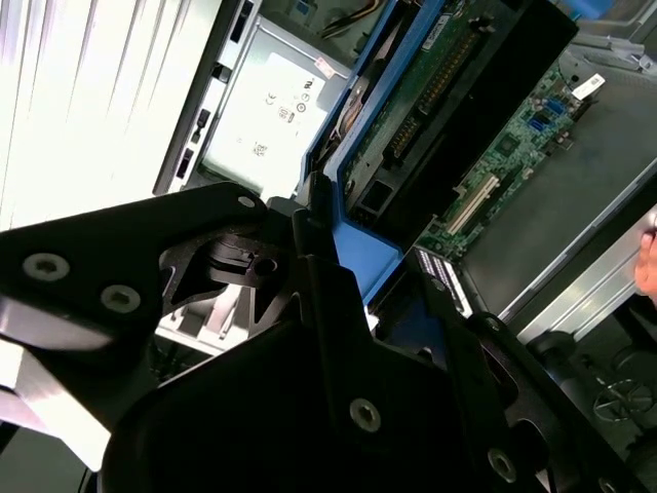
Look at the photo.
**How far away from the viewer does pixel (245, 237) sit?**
Maybe 0.104 meters.

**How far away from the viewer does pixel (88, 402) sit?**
Maybe 0.063 meters.

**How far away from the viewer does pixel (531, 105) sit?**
Maybe 0.436 meters.

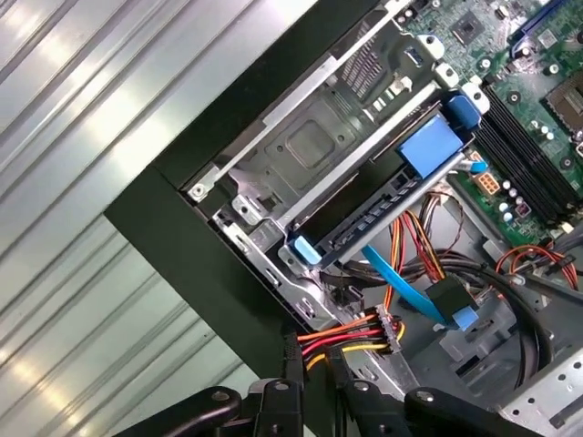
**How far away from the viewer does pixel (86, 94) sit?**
Maybe 0.337 meters.

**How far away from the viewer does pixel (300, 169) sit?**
Maybe 0.335 meters.

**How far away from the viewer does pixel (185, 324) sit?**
Maybe 0.362 meters.

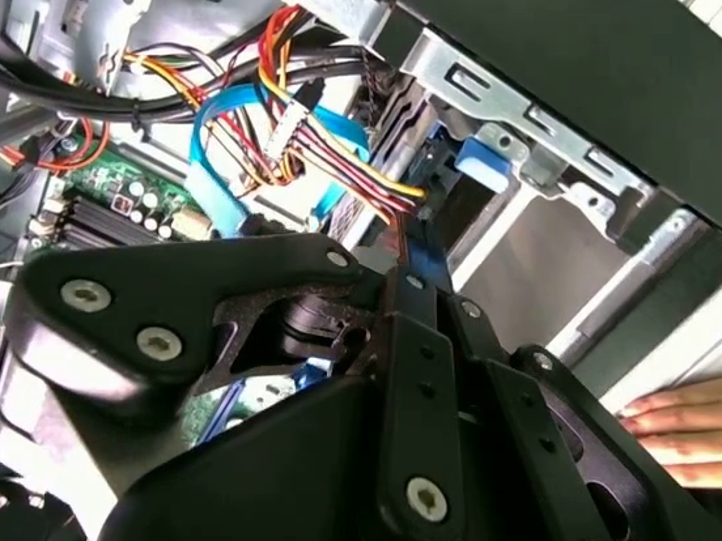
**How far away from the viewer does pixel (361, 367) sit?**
Maybe 0.098 meters.

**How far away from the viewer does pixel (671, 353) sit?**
Maybe 0.385 meters.

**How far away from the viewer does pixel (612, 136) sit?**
Maybe 0.137 meters.

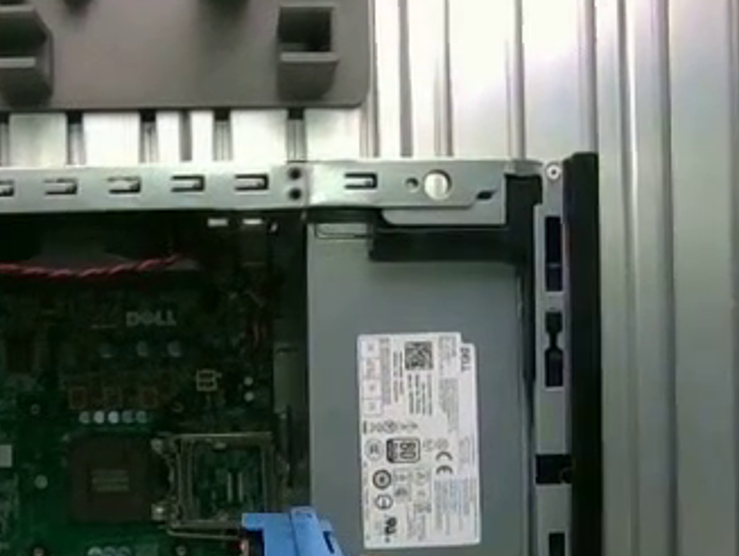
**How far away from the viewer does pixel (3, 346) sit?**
Maybe 0.441 meters.

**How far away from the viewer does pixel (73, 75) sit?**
Maybe 0.472 meters.

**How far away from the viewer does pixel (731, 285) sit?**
Maybe 0.518 meters.

